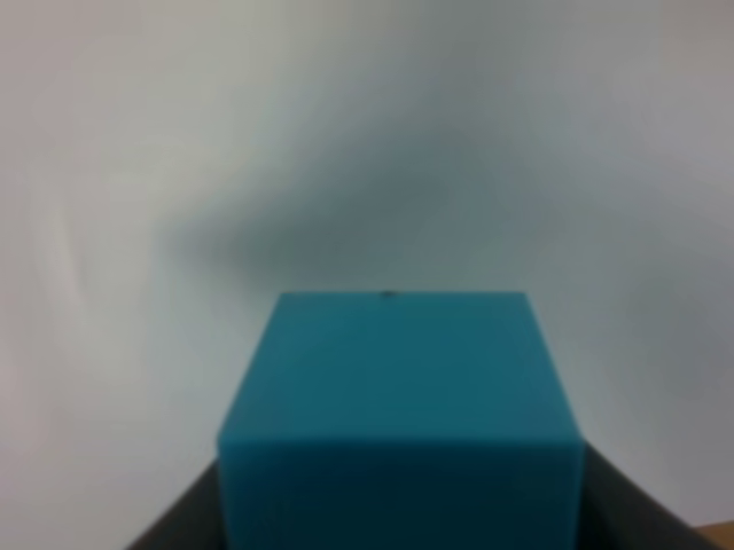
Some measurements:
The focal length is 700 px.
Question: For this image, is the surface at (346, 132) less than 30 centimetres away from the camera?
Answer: Yep

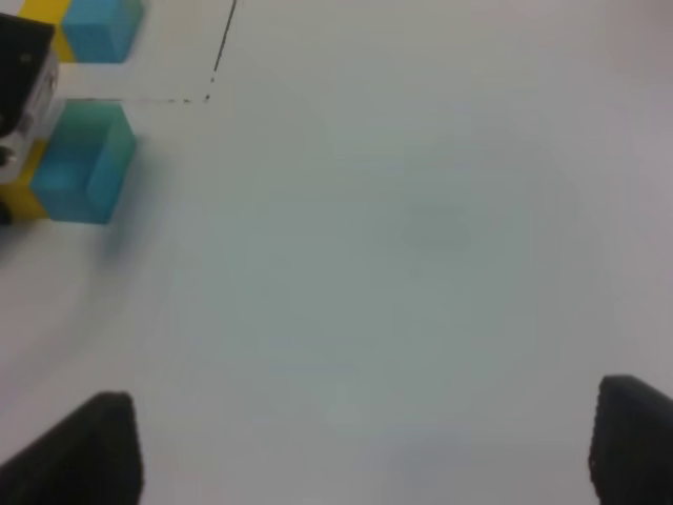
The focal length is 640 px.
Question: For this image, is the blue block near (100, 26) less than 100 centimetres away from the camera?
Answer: Yep

